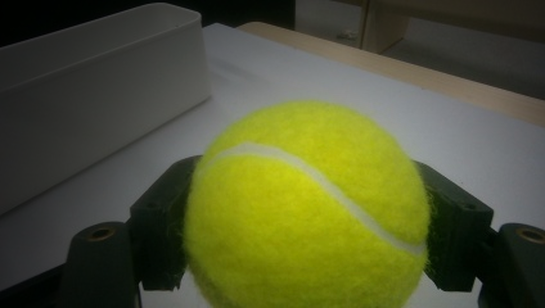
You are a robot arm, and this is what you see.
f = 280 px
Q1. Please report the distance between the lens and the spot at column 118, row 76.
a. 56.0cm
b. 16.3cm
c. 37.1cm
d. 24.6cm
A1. d

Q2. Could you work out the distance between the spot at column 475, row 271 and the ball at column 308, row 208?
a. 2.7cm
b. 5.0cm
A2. b

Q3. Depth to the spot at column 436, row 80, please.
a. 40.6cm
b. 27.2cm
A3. a

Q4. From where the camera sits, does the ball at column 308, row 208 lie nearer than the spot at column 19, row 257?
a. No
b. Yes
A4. b

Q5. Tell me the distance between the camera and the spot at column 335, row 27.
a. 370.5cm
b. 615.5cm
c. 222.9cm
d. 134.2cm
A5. c

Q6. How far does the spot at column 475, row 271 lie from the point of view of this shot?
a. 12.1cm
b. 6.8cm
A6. b

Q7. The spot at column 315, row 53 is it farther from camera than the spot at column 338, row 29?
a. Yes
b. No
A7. b

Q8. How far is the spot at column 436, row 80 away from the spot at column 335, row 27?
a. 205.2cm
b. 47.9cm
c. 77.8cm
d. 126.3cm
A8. a

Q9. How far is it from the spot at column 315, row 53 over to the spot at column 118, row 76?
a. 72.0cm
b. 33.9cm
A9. b

